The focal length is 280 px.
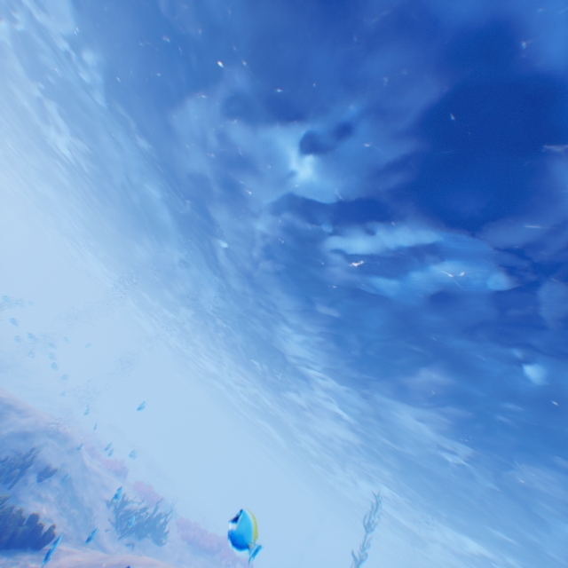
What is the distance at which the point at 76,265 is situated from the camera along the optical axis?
5166 centimetres

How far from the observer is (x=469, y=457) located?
13.8 meters

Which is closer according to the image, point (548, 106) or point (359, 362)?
point (548, 106)

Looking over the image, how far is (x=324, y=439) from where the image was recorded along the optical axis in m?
26.4

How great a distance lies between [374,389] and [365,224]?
9934 millimetres

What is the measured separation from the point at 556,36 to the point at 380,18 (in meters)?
3.06

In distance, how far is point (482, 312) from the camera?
8492 mm

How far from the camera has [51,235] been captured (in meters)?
47.9

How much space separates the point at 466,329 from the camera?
922cm

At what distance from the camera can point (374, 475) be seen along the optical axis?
24.0 metres

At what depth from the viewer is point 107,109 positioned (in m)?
13.8

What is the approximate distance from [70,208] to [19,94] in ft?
40.0

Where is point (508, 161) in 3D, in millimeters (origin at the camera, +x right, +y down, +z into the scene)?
(4713, -2556, 5949)

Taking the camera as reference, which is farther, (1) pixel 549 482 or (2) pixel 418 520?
(2) pixel 418 520

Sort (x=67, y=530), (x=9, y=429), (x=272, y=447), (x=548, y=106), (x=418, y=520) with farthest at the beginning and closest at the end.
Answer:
(x=272, y=447), (x=418, y=520), (x=9, y=429), (x=67, y=530), (x=548, y=106)

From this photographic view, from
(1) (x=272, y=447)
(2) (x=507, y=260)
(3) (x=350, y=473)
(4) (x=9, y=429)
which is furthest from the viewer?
(1) (x=272, y=447)

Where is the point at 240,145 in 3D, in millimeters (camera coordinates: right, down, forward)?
(-1565, -4948, 10117)

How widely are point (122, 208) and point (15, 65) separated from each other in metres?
9.31

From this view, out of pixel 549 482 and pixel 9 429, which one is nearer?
pixel 9 429

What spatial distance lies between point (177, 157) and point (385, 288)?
10.6 m

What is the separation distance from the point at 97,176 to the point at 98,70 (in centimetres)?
913

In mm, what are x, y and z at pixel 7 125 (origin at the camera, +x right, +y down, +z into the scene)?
(-24138, -13832, 24797)

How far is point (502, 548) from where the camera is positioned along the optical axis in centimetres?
1789
